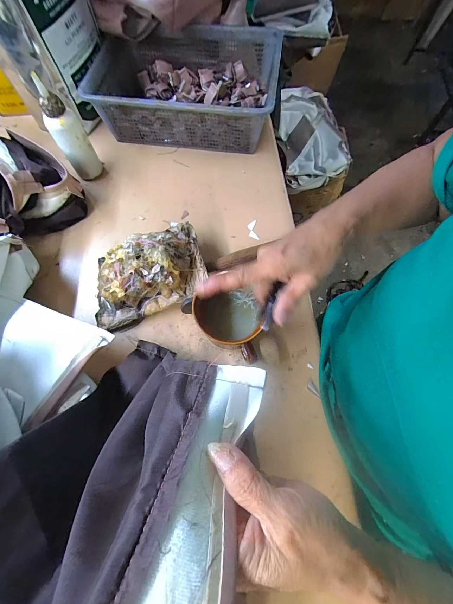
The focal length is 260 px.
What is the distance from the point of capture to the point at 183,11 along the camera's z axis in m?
0.47

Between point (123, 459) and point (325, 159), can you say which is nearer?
point (123, 459)

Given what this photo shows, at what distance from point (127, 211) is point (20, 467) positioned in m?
0.36

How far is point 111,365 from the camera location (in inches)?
13.00

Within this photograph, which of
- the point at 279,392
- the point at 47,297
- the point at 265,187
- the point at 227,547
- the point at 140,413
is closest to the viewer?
the point at 227,547

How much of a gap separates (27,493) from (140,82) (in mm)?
660

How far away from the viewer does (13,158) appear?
14.01 inches

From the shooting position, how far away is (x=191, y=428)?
0.16 metres

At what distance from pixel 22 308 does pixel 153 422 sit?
252 millimetres

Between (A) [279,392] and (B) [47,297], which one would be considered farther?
(B) [47,297]

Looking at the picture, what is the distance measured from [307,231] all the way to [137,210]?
307 millimetres

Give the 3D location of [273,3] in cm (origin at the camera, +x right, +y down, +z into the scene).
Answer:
(21.6, -136.3, 118.7)

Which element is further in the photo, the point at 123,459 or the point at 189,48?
the point at 189,48

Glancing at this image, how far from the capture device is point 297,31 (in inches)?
48.86

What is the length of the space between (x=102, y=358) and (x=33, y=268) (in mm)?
173

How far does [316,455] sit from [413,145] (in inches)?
78.89

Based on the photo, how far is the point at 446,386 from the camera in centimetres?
17.1

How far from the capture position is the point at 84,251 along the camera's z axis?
40.7 centimetres

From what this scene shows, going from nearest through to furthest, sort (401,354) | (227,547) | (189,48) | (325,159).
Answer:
(227,547) → (401,354) → (189,48) → (325,159)

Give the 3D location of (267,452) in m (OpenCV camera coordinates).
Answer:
(0.047, 0.174, 0.300)

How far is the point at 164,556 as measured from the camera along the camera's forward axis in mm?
120

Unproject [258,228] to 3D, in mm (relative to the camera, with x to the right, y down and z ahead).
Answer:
(50, -116, 410)

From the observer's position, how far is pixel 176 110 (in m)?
0.40
